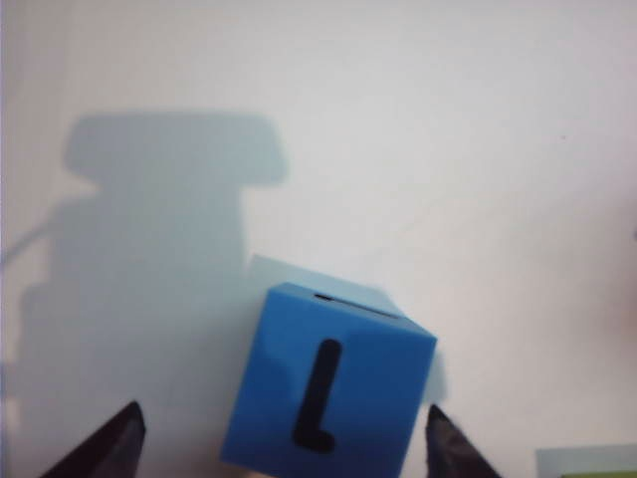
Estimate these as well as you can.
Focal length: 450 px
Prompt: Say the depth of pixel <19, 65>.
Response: Depth: 19 cm.

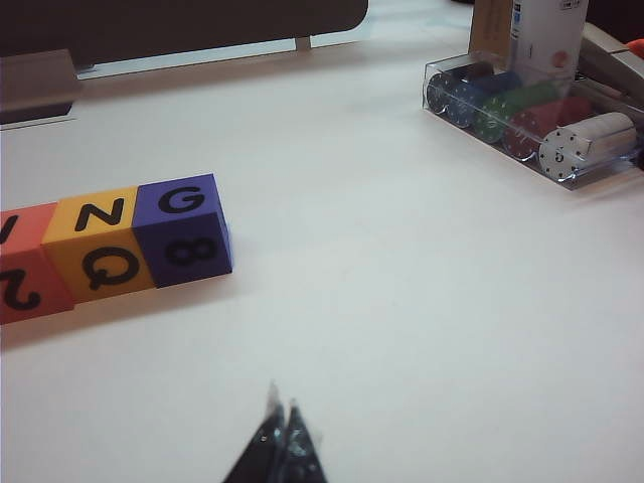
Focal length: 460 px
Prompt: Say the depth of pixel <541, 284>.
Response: Depth: 29 cm.

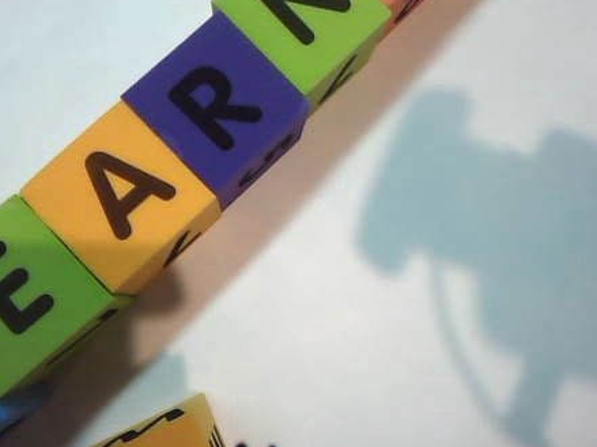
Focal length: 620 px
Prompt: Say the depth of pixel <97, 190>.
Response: Depth: 20 cm.

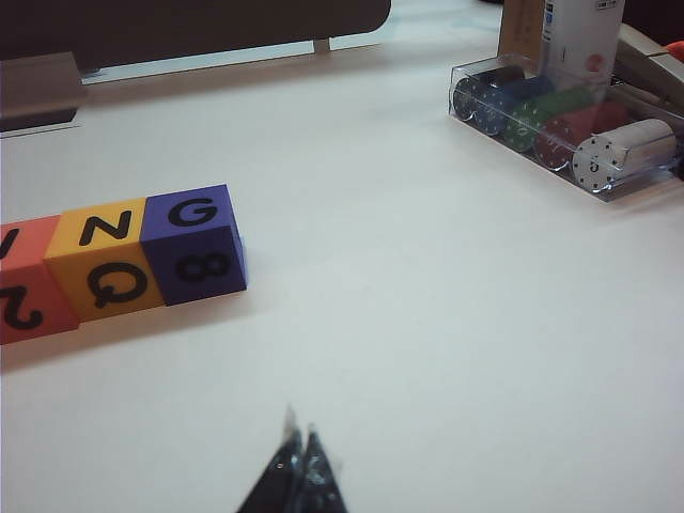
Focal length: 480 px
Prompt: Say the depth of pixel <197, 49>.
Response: Depth: 66 cm.

